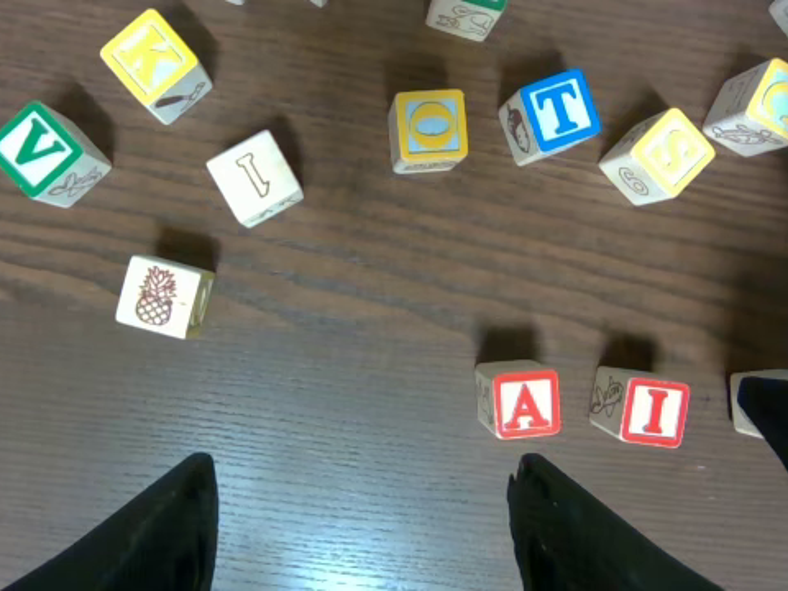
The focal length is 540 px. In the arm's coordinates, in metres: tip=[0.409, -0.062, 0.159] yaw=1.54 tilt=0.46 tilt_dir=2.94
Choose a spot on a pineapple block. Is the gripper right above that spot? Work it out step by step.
Pineapple block: pixel (164, 296)
Spot straight below the gripper: (328, 362)
Offset right in the image ≈ -0.071 m
Offset up in the image ≈ 0.032 m
Image right, in the arm's axes = (cos(yaw), sin(yaw)) = (cos(1.54), sin(1.54)) = (0.031, 1.000)
Image up, in the arm's axes = (-sin(yaw), cos(yaw)) = (-1.000, 0.031)
Move = offset right * image right + offset up * image up = -0.071 * (0.031, 1.000) + 0.032 * (-1.000, 0.031) = (-0.034, -0.070) m
Target = tip + move = (0.409, -0.062) + (-0.034, -0.070) = (0.375, -0.132) m
Length of the move = sqrt((-0.034)^2 + (-0.070)^2) = 0.078 m
Lined up (within 0.02 m)? 0.078 >= 0.02, so no
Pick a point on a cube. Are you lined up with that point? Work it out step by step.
Cube: pixel (767, 105)
Spot straight below the gripper: (328, 362)
Offset right in the image ≈ 0.194 m
Offset up in the image ≈ 0.121 m
Image right, in the arm's axes = (cos(yaw), sin(yaw)) = (cos(1.54), sin(1.54)) = (0.031, 1.000)
Image up, in the arm's axes = (-sin(yaw), cos(yaw)) = (-1.000, 0.031)
Move = offset right * image right + offset up * image up = 0.194 * (0.031, 1.000) + 0.121 * (-1.000, 0.031) = (-0.115, 0.198) m
Target = tip + move = (0.409, -0.062) + (-0.115, 0.198) = (0.294, 0.136) m
Length of the move = sqrt((-0.115)^2 + 0.198^2) = 0.229 m
Lined up (within 0.02 m)? 0.229 >= 0.02, so no
